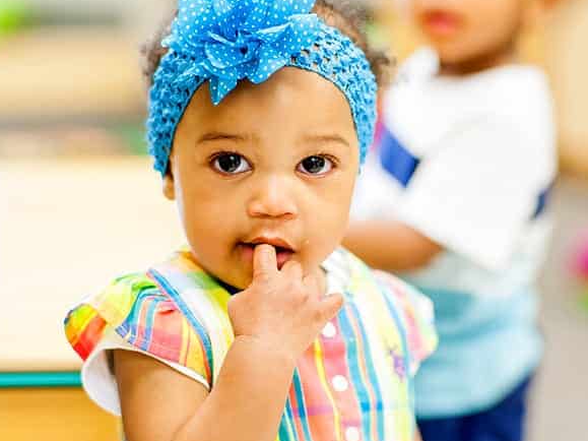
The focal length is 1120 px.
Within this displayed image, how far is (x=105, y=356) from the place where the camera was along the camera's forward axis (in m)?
0.77

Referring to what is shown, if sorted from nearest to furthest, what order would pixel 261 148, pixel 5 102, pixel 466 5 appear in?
pixel 261 148, pixel 466 5, pixel 5 102

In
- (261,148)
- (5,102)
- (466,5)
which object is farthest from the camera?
(5,102)

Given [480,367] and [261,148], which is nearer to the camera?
[261,148]

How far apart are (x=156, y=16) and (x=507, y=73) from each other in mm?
2991

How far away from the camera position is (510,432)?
1291 millimetres

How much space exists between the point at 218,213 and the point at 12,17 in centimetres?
363

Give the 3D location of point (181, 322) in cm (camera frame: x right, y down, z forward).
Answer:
(-7, 7, 74)

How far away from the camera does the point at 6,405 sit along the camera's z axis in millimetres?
963

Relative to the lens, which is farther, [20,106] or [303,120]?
[20,106]

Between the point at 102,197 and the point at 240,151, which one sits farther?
the point at 102,197

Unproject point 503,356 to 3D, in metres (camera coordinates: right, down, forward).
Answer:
(0.24, 0.15, 1.26)

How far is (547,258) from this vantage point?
9.77ft

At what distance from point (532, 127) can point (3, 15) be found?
323cm

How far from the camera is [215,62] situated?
702 mm

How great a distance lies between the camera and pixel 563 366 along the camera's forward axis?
7.94 ft

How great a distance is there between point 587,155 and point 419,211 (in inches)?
106

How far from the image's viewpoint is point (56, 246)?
117 centimetres

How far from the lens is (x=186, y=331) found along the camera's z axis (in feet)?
2.43

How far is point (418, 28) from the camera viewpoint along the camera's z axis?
130 centimetres

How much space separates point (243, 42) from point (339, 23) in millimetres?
111

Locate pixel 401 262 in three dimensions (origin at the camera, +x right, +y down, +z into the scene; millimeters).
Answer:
(111, 43, 1149)

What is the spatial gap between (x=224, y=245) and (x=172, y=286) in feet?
0.17
